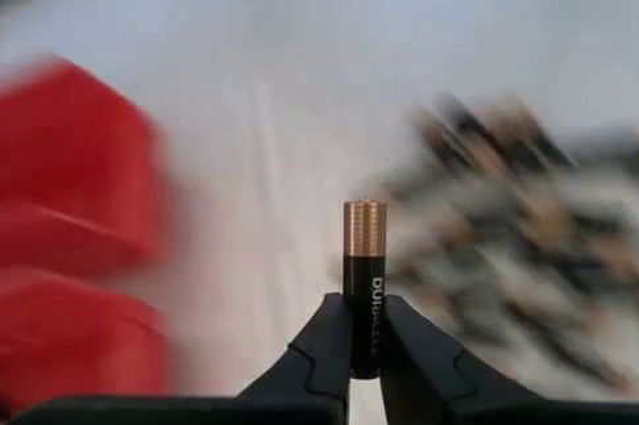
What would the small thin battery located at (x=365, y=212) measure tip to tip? That's around 0.040 m.
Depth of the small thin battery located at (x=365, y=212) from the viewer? I'd say 0.099 m.
